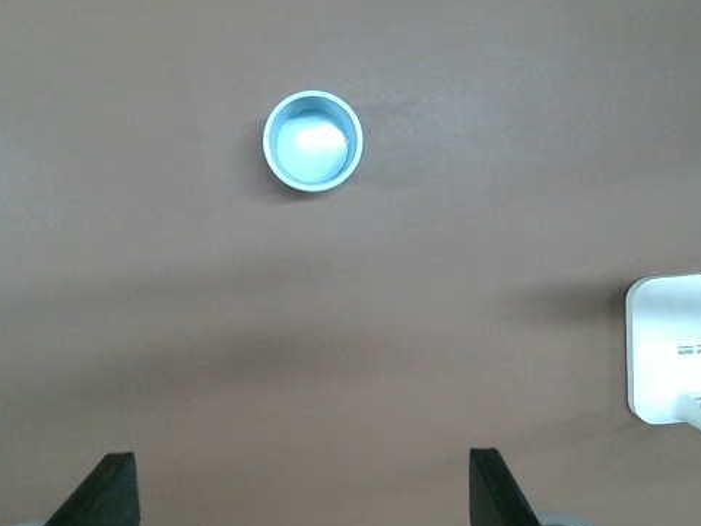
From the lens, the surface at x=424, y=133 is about 60 centimeters away.
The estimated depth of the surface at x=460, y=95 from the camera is 60 centimeters.
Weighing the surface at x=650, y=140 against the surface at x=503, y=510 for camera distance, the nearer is the surface at x=503, y=510.
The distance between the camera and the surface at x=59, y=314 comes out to 61 centimeters.
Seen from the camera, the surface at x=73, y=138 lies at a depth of 59 centimeters.
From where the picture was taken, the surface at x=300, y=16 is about 58 centimeters away.
